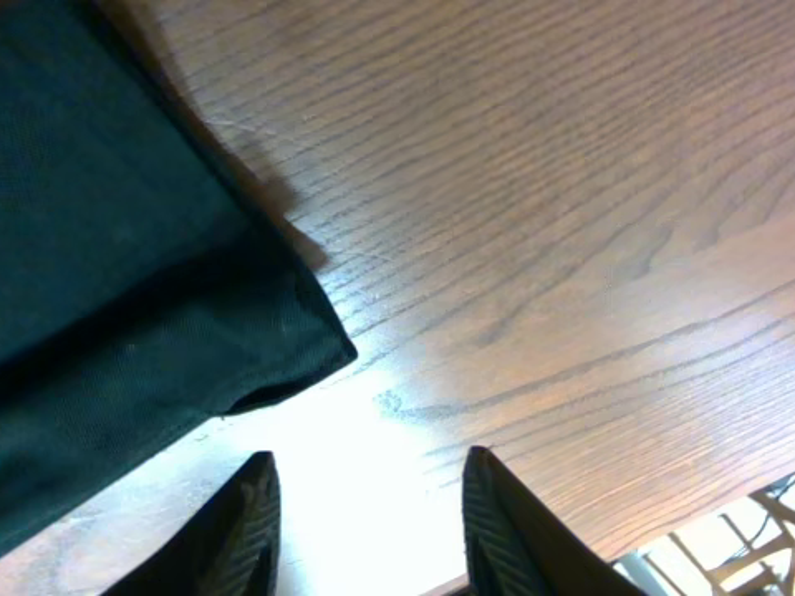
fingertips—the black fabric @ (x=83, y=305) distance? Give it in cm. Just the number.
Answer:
11.9
